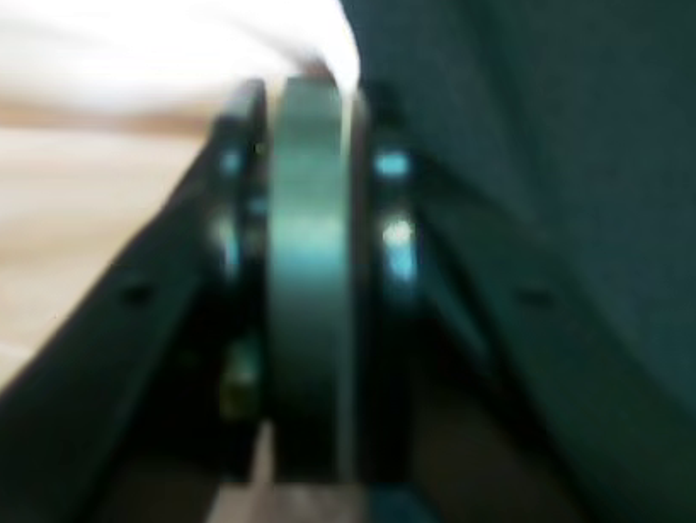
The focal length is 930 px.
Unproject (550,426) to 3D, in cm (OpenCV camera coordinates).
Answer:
(1.4, 1.2, 6.8)

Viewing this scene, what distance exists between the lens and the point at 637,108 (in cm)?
24.9

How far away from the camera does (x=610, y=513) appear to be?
0.199 ft

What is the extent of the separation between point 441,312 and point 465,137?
0.159m

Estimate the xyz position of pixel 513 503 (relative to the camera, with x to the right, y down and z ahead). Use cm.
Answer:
(1.3, 1.9, 7.4)

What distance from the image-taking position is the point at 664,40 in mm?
250

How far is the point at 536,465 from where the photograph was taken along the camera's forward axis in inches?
2.71

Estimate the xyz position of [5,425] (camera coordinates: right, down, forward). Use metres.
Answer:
(-0.025, 0.012, 0.068)

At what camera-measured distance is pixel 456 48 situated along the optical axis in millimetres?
238

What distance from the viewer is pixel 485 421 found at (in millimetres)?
79

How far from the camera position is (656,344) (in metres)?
0.254

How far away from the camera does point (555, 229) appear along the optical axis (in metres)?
0.247

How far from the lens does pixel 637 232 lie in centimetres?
25.1

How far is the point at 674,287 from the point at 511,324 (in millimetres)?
191
